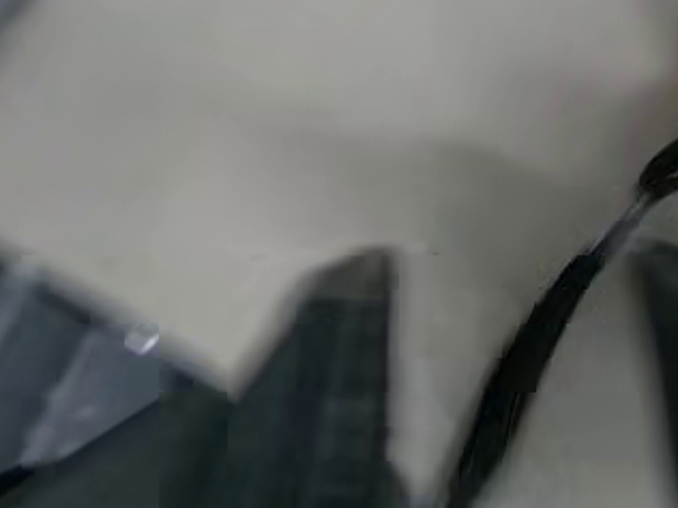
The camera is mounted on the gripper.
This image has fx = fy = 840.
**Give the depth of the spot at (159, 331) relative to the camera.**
about 5 inches

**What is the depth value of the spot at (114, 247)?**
about 5 inches

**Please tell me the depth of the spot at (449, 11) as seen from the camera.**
about 5 inches

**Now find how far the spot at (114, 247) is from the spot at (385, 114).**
about 2 inches

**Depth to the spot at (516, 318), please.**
about 4 inches

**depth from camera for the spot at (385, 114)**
about 5 inches

